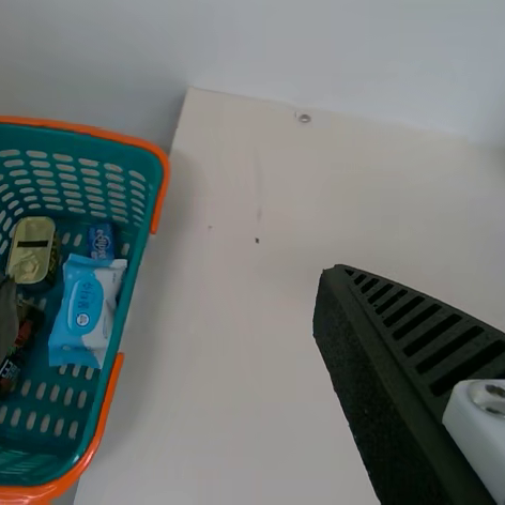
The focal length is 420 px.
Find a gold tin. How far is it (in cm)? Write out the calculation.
Pixel: (34, 249)
Endpoints: (10, 251), (57, 251)
Apparent span = 57 - 10 = 47 px
Real span ≈ 6.2 cm
Distance = focal length * real span / apparent span = 420 * 6.2 / 47 = 55.4 cm
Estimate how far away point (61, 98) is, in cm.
66.3
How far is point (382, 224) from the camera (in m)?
0.514
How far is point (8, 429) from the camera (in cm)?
51.1
